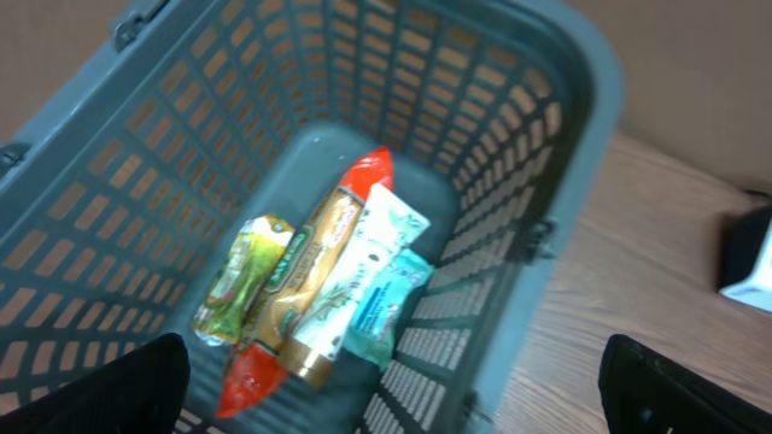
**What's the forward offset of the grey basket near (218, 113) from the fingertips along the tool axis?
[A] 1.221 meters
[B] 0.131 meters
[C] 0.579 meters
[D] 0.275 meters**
[D]

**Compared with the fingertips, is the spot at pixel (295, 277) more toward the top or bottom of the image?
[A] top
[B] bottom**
[A]

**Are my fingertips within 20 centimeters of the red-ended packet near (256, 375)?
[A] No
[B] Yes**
[A]

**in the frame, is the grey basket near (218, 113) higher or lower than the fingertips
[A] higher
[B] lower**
[A]

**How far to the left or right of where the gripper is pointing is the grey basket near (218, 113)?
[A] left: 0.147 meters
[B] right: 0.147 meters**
[A]

